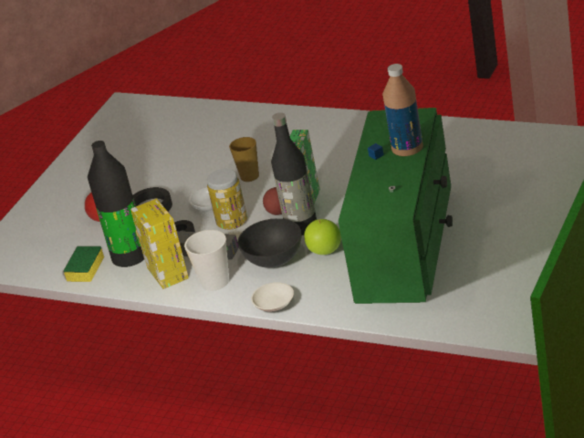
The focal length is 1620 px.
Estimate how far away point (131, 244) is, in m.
3.709
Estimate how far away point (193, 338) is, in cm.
502.3
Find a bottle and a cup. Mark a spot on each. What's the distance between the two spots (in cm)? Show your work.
Bottle: pixel (114, 206), depth ≈ 364.4 cm
Cup: pixel (209, 258), depth ≈ 354.4 cm
Offset in the image plane ≈ 24.6 cm
Depth offset = 364.4 − 354.4 = 10.0 cm
Distance = √(offset in the image plane² + depth offset²) = √(24.6² + 10.0²) = 26.6 cm
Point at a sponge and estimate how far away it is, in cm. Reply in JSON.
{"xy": [83, 264], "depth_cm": 372.1}
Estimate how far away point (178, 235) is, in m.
3.739
